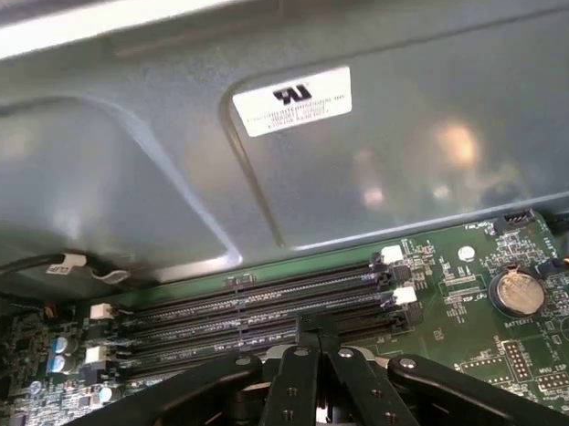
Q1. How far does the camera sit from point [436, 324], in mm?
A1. 169 millimeters.

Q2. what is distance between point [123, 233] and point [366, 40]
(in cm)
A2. 12.0 centimeters.

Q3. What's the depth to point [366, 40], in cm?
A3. 8.1 centimeters.

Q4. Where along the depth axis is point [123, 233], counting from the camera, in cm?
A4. 15.0 centimeters.

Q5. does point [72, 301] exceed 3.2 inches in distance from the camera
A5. Yes.

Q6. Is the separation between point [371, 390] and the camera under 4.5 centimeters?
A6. No.

